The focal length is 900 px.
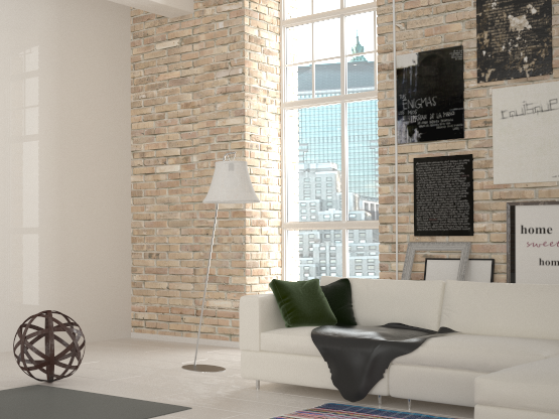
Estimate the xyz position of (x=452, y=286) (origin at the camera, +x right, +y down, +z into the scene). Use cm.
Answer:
(118, 54, 659)

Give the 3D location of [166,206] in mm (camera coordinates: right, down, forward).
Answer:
(-1213, -28, 9682)

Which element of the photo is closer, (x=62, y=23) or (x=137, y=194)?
(x=62, y=23)

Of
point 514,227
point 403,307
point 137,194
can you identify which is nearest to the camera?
point 403,307

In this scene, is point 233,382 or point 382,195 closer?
point 233,382

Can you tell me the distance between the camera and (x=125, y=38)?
9.96 m

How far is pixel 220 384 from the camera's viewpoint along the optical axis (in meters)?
6.72

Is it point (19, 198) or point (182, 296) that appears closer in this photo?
point (19, 198)

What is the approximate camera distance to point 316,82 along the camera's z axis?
9.54 m

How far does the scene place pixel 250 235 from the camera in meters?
9.19

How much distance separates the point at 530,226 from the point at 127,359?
3558 mm

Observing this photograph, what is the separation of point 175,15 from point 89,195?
7.03 ft

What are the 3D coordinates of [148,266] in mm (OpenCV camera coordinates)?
(-1431, 627, 9814)

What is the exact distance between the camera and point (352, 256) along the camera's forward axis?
9.26 m

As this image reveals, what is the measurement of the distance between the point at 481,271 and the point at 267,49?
3294 millimetres

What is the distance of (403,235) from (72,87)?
3.71 meters

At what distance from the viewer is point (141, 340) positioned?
31.4 feet

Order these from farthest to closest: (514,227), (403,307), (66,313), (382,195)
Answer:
(66,313)
(382,195)
(514,227)
(403,307)

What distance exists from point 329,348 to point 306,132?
3.87m

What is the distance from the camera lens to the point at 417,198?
8.13 m

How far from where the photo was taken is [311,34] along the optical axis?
377 inches

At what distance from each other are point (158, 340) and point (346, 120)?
119 inches

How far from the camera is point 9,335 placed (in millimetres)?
8428
